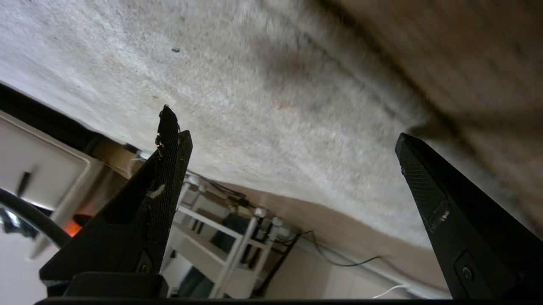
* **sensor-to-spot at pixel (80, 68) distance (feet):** 1.1
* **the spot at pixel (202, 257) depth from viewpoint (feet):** 5.4
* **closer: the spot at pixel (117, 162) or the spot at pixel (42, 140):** spot at pixel (42, 140)
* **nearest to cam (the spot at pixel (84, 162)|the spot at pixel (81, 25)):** spot at pixel (81, 25)
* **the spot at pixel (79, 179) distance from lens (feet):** 4.9
